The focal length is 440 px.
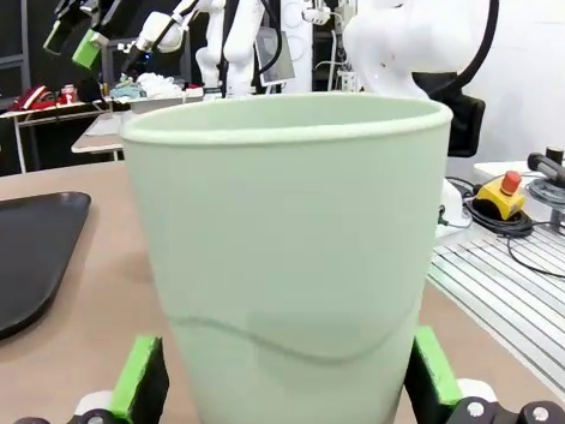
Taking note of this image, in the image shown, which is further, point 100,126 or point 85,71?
point 85,71

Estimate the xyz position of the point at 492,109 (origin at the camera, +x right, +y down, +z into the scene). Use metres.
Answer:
(1.744, -0.856, 3.263)

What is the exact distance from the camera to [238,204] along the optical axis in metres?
0.072

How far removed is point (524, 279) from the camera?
0.614 meters

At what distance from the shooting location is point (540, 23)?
256.1cm

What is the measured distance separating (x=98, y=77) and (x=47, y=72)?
1.972ft

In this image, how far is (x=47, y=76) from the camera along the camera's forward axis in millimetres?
3917

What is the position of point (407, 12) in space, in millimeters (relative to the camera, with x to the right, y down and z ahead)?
(201, -322, 632)

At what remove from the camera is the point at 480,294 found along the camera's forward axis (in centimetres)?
57.7

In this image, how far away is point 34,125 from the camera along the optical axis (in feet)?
12.392

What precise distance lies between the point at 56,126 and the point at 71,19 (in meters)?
3.969

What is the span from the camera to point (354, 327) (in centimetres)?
8.6

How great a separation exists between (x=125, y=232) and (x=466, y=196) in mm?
771

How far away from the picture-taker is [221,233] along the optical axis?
0.247 ft

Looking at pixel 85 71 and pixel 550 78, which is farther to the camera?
pixel 85 71

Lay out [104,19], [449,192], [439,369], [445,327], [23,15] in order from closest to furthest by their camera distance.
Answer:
[439,369] → [445,327] → [104,19] → [449,192] → [23,15]

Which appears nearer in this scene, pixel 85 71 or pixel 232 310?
pixel 232 310

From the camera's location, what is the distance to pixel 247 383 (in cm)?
9.1

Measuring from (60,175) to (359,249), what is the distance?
2.470ft

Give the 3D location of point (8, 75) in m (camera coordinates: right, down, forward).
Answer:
(-2.883, -1.459, 3.795)

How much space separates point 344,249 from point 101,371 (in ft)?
0.730

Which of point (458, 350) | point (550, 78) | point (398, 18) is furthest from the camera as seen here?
point (550, 78)

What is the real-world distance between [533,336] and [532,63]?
9.851 ft
